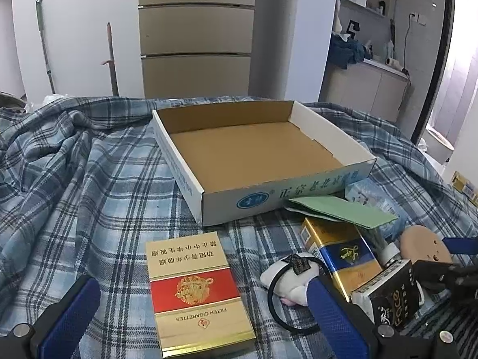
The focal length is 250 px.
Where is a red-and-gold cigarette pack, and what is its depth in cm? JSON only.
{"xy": [200, 312], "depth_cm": 14.0}
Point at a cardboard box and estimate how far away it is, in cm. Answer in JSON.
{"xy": [236, 160], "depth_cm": 29.7}
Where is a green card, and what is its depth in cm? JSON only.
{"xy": [329, 207], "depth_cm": 19.5}
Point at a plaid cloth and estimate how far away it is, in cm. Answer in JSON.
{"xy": [36, 217], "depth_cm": 19.3}
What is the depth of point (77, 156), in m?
0.28
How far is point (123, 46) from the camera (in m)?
1.29
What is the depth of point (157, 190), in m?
0.26
